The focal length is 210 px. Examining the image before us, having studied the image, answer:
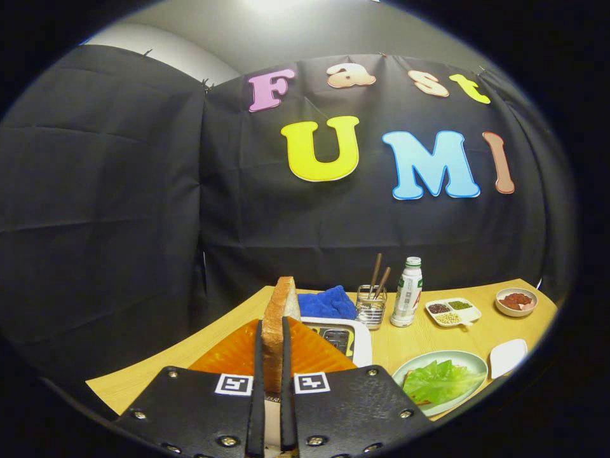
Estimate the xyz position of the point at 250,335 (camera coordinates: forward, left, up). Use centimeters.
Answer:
(10.8, 3.1, -7.5)

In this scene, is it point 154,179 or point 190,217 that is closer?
point 154,179

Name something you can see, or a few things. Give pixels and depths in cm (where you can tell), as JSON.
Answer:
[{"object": "small bottle", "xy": [408, 293], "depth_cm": 43.0}, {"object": "white toaster", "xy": [344, 337], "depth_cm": 21.3}, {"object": "blue cloth", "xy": [330, 304], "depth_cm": 50.1}, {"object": "pale green plate", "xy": [472, 362]}, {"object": "wooden table", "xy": [422, 337], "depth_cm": 37.3}]

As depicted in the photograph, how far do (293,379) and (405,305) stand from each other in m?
0.470

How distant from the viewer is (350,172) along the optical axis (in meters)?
0.709

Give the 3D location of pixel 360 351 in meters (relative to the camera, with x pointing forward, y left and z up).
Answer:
(0.179, -0.065, -0.146)

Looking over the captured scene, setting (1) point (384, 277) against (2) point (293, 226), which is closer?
(1) point (384, 277)

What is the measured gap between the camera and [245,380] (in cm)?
5.7

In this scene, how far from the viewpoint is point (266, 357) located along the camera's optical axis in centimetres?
10.2

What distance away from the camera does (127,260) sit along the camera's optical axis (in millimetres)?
552

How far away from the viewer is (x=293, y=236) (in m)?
0.782

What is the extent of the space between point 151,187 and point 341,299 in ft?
2.717

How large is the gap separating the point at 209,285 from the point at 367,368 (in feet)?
3.381

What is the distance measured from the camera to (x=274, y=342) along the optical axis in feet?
0.350

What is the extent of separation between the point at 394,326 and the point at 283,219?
0.571 metres

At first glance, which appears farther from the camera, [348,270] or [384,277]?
[348,270]

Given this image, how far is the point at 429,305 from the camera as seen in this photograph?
505mm

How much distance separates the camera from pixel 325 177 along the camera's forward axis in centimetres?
73.5
